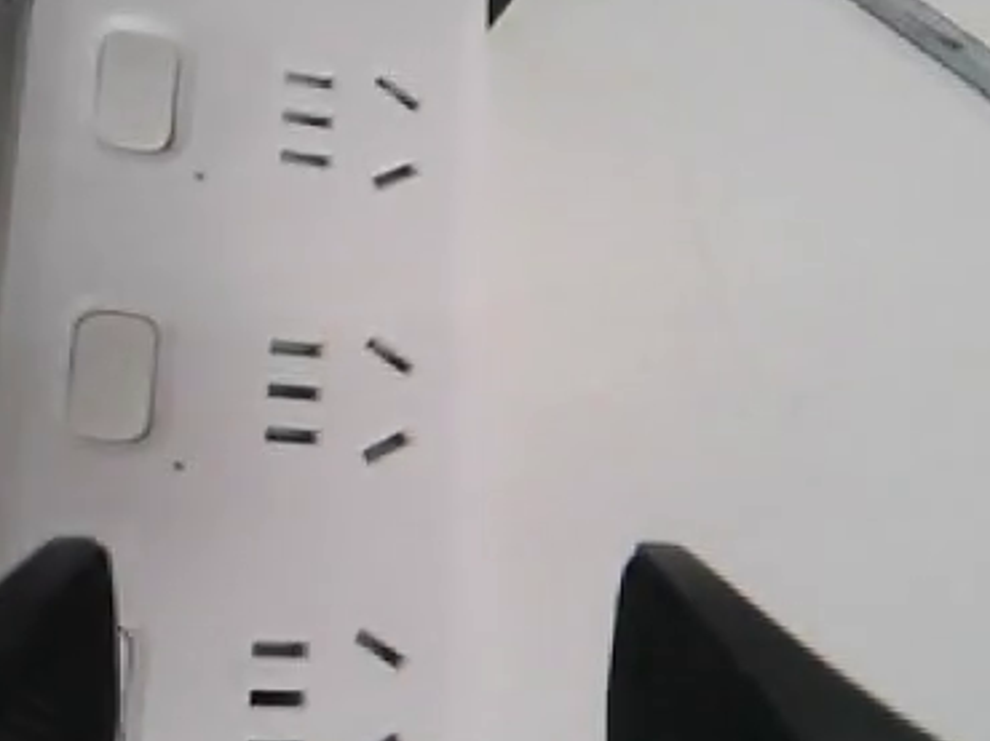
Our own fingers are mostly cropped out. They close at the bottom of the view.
Does the ray from the fingers go within 0.31 inches of the power strip? Write 1 for yes and 0 for no.
=> 0
Still short of the power strip after the jaws advance 1.4 inches straight ahead? Write 1 for yes and 0 for no.
=> 1
